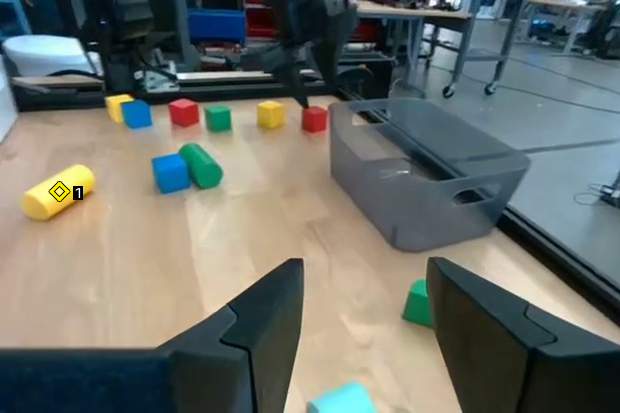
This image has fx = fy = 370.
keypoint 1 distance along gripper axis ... 9.2in
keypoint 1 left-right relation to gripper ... left
